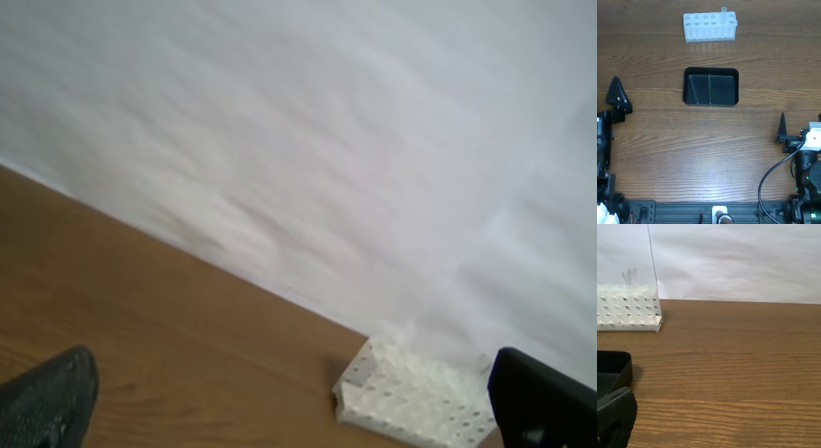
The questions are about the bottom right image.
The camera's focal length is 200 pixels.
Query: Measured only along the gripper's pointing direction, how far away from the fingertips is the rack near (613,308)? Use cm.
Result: 33.2 cm
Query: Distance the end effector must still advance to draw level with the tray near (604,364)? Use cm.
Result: 19.6 cm
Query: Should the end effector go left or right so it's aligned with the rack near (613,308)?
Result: left
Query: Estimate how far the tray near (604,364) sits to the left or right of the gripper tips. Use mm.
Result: left: 216 mm
